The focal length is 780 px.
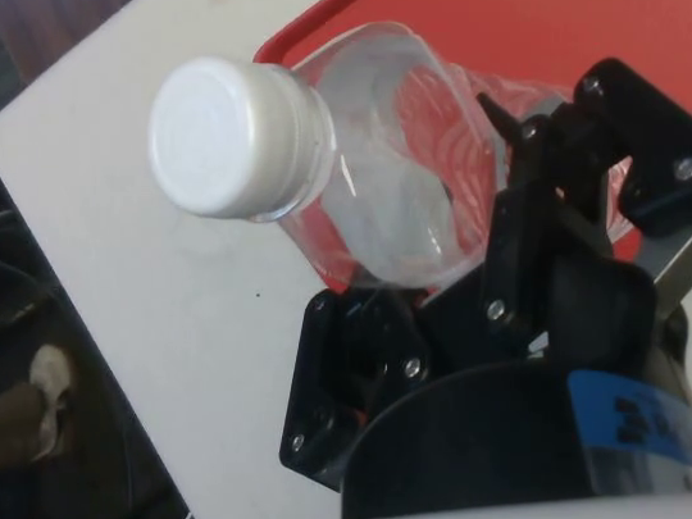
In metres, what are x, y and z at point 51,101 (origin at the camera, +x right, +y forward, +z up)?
(-0.236, 0.638, 0.126)

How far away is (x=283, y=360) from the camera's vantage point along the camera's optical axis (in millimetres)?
608

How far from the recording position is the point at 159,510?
1552 mm

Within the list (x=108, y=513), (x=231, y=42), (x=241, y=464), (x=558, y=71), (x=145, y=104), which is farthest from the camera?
(x=108, y=513)

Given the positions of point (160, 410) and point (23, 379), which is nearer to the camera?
point (160, 410)

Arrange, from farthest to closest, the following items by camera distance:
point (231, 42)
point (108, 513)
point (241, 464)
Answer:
1. point (108, 513)
2. point (241, 464)
3. point (231, 42)

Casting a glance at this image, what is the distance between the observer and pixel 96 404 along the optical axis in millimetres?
1707

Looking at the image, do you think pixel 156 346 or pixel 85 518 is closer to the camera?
pixel 156 346

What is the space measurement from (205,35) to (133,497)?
1.309 metres

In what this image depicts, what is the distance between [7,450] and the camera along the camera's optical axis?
5.329 feet

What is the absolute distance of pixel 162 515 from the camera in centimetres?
155.2

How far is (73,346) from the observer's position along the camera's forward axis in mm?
1700

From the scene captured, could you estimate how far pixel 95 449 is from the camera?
1.733 metres

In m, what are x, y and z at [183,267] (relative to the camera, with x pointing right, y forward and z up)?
(-0.129, 0.624, -0.006)

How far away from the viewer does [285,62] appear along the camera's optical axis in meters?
0.553

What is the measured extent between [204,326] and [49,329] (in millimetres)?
1220

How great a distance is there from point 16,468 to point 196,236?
1.361m

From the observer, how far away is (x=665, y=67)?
462 millimetres

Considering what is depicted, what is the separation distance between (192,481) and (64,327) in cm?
114.0

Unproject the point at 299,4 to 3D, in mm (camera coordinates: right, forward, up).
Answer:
(-32, 541, 176)

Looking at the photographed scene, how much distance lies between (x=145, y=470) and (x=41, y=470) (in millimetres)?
327

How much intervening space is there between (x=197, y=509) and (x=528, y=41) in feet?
1.521

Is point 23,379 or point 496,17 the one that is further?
point 23,379
